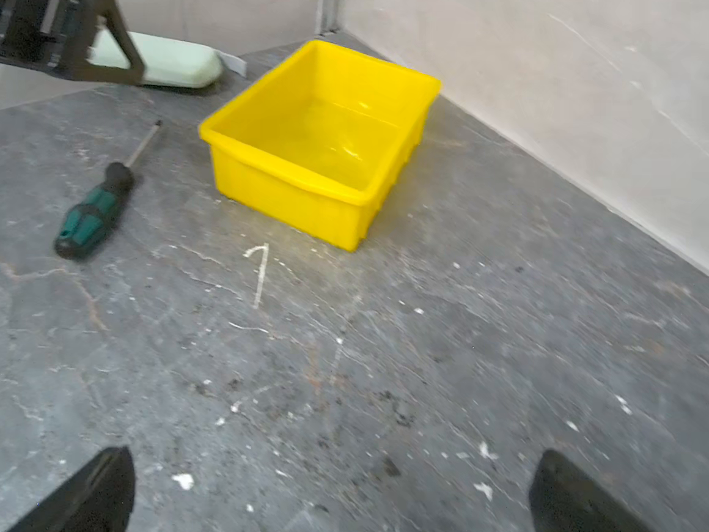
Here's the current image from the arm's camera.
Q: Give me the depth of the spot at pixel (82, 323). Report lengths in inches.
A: about 12.8 inches
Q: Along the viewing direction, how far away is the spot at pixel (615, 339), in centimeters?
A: about 38.0 centimeters
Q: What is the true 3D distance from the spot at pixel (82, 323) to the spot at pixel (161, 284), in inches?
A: about 2.5 inches
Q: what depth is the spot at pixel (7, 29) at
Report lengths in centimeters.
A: about 21.4 centimeters
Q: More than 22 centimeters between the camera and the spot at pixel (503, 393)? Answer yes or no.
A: yes
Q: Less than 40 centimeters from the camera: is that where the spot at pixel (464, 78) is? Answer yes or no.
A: no
